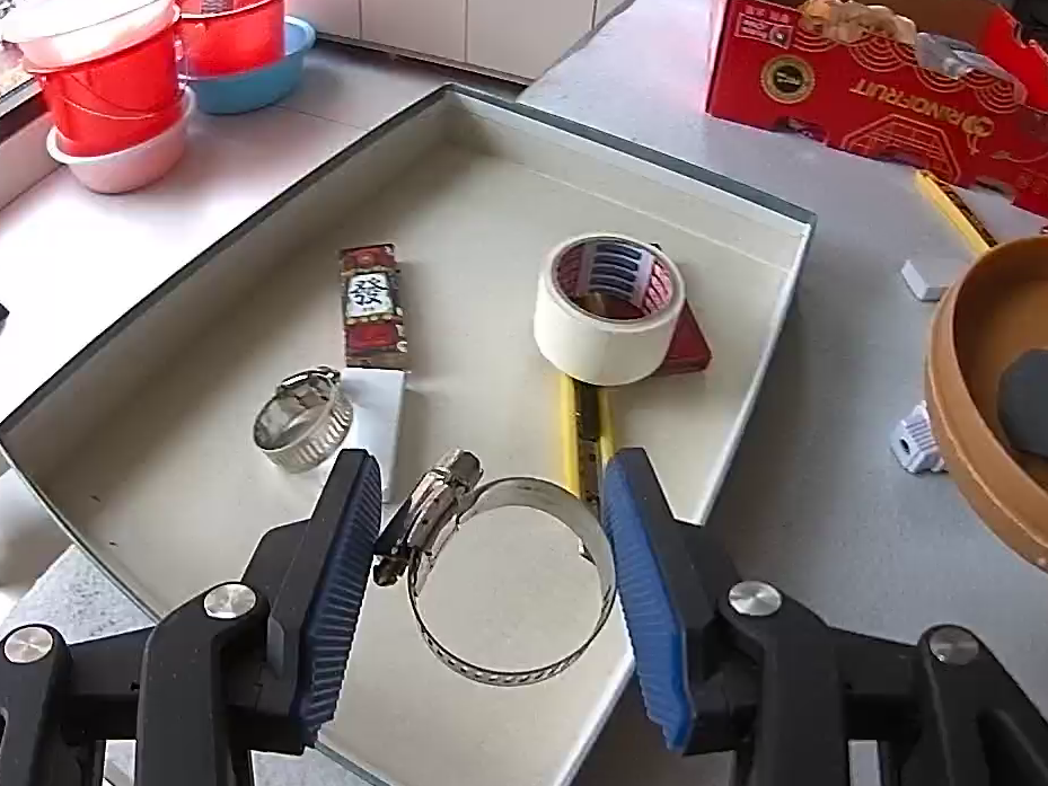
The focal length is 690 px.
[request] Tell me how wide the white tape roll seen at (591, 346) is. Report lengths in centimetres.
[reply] 4.8 centimeters.
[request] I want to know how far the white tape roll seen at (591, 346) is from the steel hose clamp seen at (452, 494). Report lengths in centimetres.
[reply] 11.9 centimeters.
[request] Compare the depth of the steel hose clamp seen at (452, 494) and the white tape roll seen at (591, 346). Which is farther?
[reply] The white tape roll.
